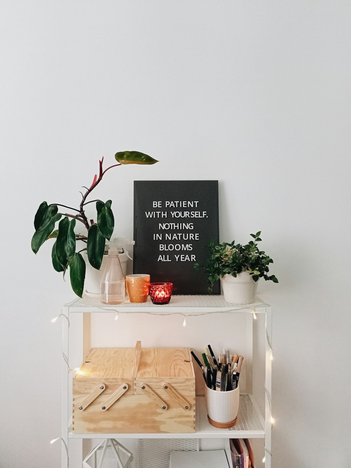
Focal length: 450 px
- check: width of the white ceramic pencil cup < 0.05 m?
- Nope
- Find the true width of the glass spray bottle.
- It measures about 0.07 m.
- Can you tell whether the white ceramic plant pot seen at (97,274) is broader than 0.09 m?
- Yep
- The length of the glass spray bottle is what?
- It comes to about 0.21 m.
